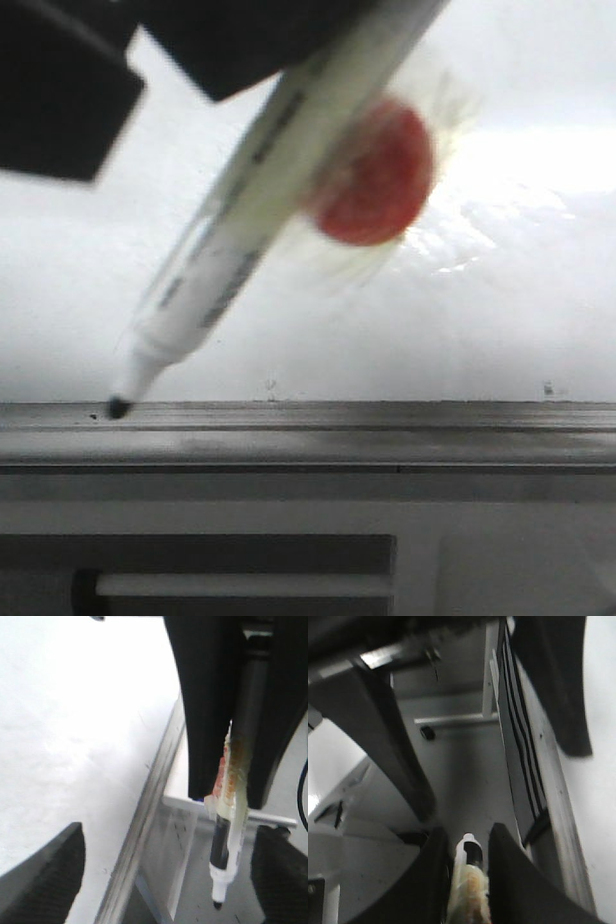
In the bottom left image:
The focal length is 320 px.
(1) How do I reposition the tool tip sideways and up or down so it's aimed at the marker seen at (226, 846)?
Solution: right by 1.1 inches; down by 1.1 inches
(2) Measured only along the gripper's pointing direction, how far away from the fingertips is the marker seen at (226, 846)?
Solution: 1.5 inches
